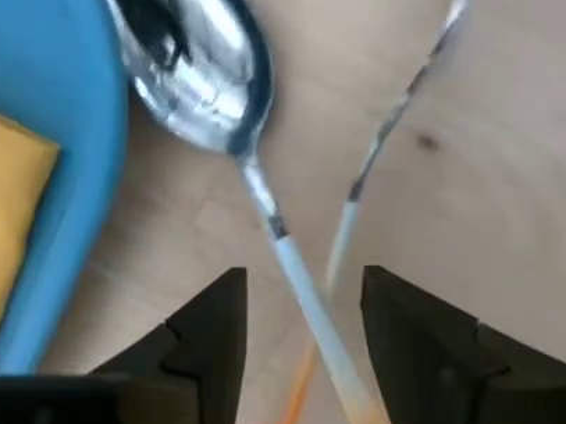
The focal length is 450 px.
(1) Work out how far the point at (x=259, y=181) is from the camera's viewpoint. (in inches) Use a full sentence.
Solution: The point at (x=259, y=181) lies at roughly 5.5 inches from the camera.
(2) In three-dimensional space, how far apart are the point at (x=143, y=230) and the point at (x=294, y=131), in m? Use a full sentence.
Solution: The Euclidean distance from the point at (x=143, y=230) to the point at (x=294, y=131) measures 0.062 meters.
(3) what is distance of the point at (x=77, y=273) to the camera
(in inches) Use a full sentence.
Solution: In this image, the depth of the point at (x=77, y=273) is roughly 5.6 inches.
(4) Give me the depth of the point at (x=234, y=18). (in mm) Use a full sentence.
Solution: The distance from the camera to the point at (x=234, y=18) is 127 millimeters.
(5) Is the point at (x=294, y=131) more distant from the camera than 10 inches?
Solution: no
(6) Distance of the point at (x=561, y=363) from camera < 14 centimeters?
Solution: yes
